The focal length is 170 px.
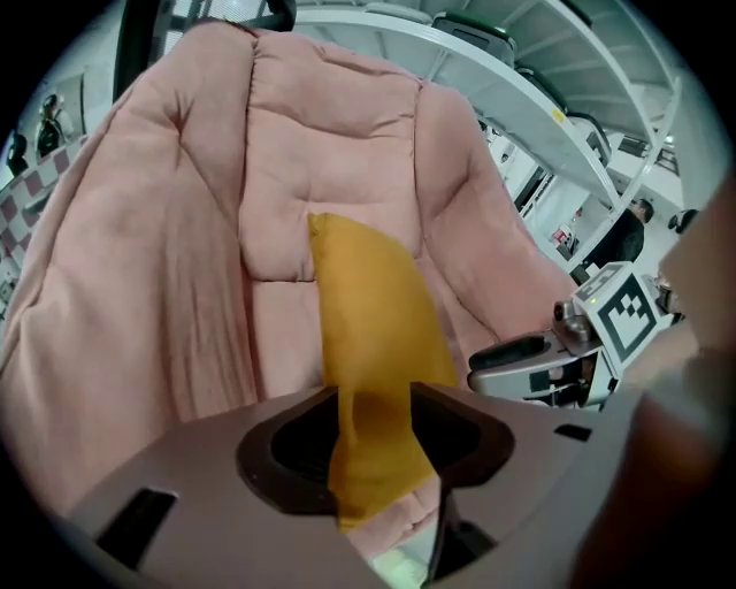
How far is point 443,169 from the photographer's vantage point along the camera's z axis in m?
0.309

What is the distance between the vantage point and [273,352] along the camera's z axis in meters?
0.167

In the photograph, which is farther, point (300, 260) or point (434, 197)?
point (434, 197)

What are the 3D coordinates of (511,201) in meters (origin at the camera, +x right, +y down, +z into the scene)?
(0.299, -0.204, 0.284)

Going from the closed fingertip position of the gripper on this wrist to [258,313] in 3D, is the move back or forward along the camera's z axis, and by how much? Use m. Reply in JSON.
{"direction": "forward", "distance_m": 0.076}

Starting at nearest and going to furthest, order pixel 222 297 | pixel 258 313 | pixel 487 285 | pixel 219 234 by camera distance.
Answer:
1. pixel 222 297
2. pixel 219 234
3. pixel 258 313
4. pixel 487 285

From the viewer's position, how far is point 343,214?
0.313 metres

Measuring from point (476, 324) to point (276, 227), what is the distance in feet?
1.243

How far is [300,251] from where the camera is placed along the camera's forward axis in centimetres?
25.8

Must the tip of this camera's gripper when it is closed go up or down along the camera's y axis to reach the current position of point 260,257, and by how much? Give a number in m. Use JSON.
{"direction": "up", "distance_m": 0.112}

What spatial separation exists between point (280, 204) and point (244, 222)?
2.43 inches

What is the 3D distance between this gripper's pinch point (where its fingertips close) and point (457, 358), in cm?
21.0

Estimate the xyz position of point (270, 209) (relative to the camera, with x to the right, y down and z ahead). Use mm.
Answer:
(-153, -133, 227)

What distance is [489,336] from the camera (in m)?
0.274

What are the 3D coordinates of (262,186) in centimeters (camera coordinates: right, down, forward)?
(-16.5, -16.7, 21.2)

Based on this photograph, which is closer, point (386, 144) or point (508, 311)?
point (508, 311)

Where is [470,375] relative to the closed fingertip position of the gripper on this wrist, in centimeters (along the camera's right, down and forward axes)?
(9.8, 3.1, 5.1)

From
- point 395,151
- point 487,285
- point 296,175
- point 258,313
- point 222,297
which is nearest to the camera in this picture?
point 222,297

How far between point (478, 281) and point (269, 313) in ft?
1.090

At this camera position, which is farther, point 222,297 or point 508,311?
point 508,311

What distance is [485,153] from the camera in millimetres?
276

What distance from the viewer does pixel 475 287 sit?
28.7 centimetres

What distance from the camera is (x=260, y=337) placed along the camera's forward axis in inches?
6.68

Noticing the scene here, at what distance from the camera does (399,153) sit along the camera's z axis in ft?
1.025

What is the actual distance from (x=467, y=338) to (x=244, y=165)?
0.460 meters

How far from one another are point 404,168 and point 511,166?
11.215 feet

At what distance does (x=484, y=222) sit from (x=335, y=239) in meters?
0.279
